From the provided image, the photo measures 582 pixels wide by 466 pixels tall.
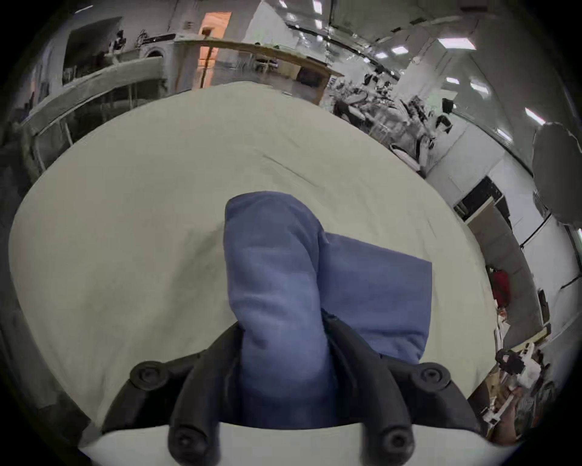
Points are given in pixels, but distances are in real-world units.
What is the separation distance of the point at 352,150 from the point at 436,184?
3.289 metres

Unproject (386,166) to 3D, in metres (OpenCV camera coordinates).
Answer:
(0.349, -0.244, 0.537)

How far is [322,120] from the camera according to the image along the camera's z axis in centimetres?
57.6

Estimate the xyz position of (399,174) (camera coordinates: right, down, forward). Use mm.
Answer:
(422, -231, 565)

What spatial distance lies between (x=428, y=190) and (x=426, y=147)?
192.1 cm

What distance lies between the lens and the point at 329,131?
49.9cm

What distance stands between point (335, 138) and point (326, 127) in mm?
86

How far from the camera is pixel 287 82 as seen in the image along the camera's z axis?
4.326 m

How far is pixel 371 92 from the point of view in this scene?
2.352m

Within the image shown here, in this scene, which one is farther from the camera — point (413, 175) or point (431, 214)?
point (413, 175)

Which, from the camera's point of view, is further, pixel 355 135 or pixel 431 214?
pixel 355 135

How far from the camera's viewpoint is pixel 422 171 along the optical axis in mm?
1993

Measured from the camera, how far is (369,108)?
11.430 ft

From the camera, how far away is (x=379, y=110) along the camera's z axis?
310.7cm

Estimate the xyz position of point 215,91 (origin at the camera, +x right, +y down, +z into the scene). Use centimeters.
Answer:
(-26.5, -49.7, 43.1)

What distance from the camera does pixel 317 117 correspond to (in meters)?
0.574

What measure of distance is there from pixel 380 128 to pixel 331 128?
9.783 ft

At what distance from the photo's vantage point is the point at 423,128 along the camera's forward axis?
163.7 centimetres

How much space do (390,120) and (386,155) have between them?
3360 mm

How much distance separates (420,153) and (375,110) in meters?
2.291
